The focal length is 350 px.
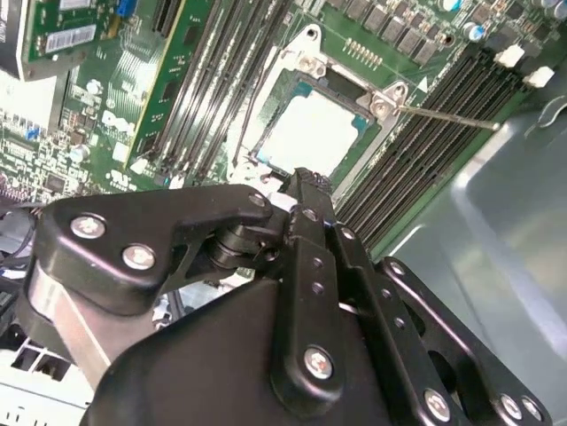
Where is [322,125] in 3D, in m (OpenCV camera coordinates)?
(0.023, -0.048, 0.196)

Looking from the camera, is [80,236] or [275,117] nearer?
[80,236]

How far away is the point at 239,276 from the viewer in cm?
27.5

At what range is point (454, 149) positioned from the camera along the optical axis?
0.21 meters

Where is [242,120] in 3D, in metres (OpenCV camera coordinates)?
(-0.023, -0.053, 0.203)

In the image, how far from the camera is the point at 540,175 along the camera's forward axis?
0.17m

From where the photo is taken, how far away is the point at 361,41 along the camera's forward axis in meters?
0.18

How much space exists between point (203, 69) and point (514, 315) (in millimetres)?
189

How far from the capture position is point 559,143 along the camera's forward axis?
0.17 meters

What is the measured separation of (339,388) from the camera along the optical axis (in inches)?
2.37

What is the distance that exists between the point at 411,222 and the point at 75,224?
0.21 meters

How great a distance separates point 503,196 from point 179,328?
0.598ft

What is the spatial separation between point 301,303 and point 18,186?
0.25m

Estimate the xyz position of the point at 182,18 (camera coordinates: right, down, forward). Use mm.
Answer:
(-43, -82, 149)

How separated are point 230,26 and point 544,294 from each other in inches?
7.33

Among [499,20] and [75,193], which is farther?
[75,193]

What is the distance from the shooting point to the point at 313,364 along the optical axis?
6.1 centimetres

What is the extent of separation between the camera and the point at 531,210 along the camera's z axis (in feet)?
0.54

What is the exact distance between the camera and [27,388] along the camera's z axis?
0.23 m

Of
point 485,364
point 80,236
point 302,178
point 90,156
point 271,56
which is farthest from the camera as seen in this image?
point 90,156

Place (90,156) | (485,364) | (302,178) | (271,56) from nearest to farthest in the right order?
(485,364), (302,178), (271,56), (90,156)

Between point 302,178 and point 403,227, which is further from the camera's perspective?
point 403,227

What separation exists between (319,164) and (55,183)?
6.95 inches
